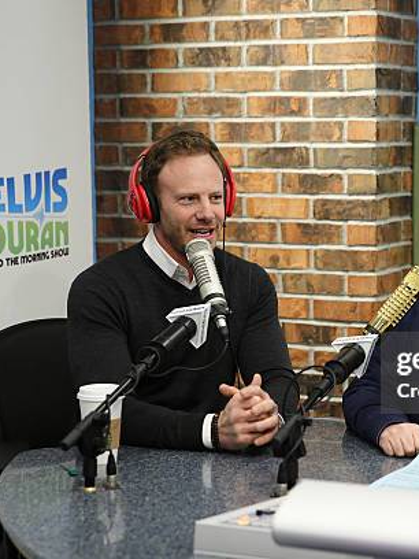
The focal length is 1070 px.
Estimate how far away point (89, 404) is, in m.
2.03
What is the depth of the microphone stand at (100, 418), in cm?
195.3
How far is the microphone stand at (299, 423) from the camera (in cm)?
194.8
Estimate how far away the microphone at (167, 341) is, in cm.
199.4
